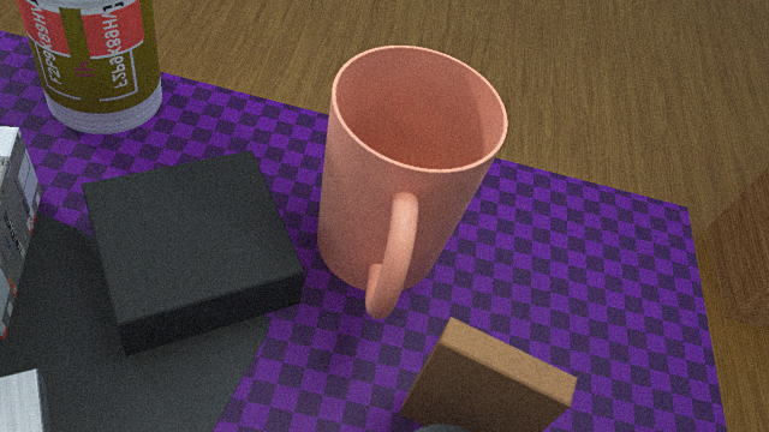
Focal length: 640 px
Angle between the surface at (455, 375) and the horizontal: 90°
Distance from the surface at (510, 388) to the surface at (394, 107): 14.1 cm
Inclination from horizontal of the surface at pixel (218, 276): 0°
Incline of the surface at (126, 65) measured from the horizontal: 90°
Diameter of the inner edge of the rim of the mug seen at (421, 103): 6.9 cm
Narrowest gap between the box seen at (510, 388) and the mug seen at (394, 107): 2.1 cm
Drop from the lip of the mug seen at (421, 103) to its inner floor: 9.2 cm
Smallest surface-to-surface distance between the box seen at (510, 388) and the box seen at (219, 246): 6.3 cm
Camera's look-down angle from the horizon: 51°
